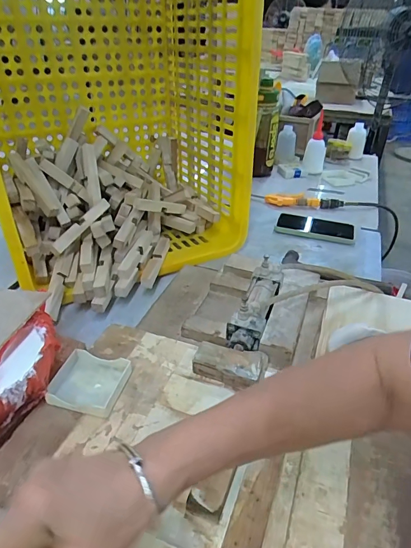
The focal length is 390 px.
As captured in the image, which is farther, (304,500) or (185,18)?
(185,18)

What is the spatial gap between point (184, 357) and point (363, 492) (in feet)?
0.777

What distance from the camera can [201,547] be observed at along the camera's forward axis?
318mm

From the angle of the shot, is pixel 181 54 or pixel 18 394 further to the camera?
pixel 181 54

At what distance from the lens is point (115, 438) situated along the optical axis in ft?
1.309

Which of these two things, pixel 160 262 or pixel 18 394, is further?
pixel 160 262

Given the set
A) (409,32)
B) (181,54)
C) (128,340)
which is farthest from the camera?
(409,32)

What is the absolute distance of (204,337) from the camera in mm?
520

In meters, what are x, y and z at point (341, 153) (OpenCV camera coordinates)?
(0.432, -0.381, 1.234)

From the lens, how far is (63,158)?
2.358ft

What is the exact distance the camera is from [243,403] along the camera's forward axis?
0.276 m

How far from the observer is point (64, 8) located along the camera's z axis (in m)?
0.684

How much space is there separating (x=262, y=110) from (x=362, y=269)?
1.841ft

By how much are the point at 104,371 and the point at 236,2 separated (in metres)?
0.566

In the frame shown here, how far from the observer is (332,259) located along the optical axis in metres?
0.752

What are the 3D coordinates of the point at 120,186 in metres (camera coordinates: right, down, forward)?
(-0.165, -0.168, 0.751)

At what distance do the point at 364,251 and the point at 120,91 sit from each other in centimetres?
59.6

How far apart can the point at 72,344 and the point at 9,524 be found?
12.44 inches

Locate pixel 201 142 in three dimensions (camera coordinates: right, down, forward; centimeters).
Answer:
(-0.9, -26.7, 79.2)

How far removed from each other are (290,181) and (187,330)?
76.5 centimetres

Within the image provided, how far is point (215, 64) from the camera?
2.191 feet

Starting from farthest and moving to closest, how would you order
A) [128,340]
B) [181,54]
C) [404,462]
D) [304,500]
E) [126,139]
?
1. [126,139]
2. [181,54]
3. [128,340]
4. [404,462]
5. [304,500]

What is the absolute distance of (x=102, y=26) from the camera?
72.5 cm
